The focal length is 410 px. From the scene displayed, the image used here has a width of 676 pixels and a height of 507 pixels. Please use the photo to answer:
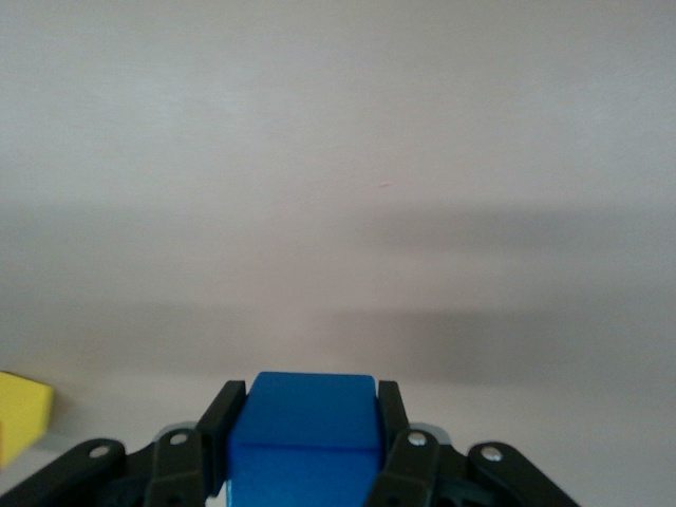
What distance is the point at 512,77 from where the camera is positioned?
26.9 centimetres

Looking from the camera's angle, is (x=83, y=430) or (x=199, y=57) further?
(x=83, y=430)

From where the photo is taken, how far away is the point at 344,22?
268 mm

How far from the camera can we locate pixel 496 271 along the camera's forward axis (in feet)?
0.982

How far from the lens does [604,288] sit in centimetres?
29.7

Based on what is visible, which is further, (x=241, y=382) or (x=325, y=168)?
(x=325, y=168)

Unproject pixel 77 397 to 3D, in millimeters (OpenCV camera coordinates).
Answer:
(-228, 123, 350)

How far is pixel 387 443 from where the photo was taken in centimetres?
12.1

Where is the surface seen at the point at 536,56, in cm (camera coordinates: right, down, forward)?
(12.8, -13.0, 26.5)

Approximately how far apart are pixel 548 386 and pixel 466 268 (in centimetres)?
11.7

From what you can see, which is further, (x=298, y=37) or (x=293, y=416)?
(x=298, y=37)

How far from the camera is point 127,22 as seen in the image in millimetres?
277

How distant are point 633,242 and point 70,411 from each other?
47.3 centimetres

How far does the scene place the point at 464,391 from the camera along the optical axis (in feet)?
1.059

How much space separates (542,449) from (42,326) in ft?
1.391

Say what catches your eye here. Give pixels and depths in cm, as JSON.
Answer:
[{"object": "blue block", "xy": [307, 433], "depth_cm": 13.0}]

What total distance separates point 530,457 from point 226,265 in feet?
0.956

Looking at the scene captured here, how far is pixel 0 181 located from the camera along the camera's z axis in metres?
0.309
